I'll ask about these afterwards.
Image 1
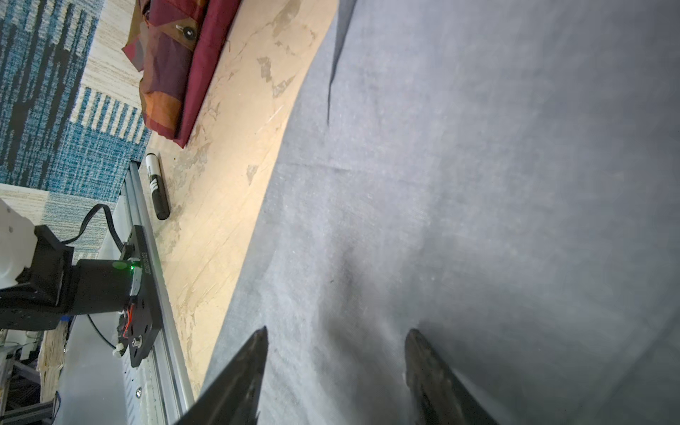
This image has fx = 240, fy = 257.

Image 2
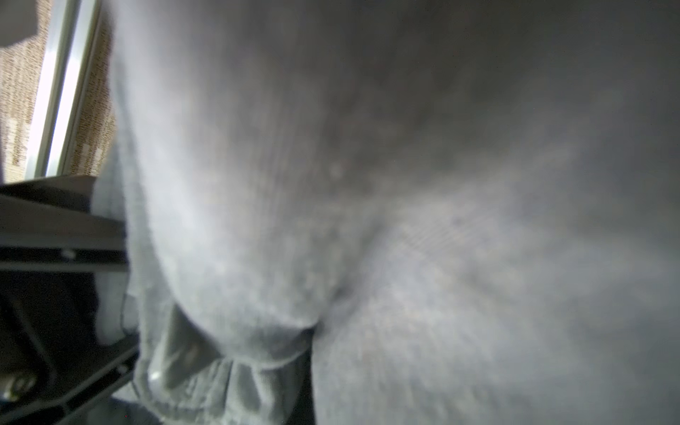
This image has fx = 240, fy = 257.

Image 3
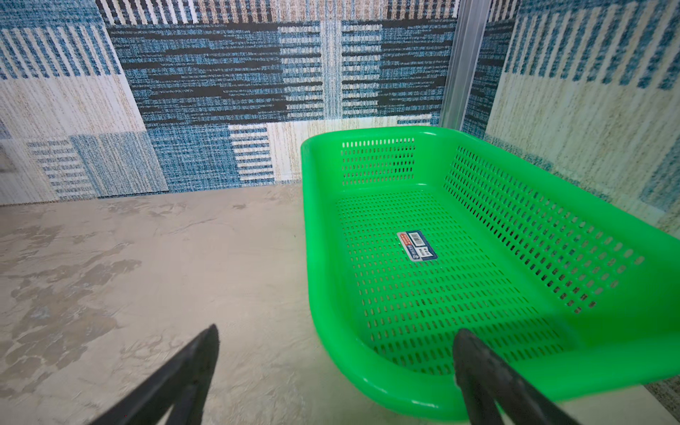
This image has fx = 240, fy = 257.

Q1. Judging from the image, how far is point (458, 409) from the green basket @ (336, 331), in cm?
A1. ~5.7 cm

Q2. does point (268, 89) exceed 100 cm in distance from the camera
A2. no

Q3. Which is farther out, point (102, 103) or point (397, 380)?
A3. point (102, 103)

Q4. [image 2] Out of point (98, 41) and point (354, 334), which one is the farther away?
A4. point (98, 41)

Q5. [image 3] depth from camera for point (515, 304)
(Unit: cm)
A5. ~23.8 cm

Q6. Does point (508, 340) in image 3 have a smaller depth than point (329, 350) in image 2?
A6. no

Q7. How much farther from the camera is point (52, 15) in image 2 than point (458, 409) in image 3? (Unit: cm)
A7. 16.4 cm

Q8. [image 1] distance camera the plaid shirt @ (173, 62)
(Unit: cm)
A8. ~28.2 cm

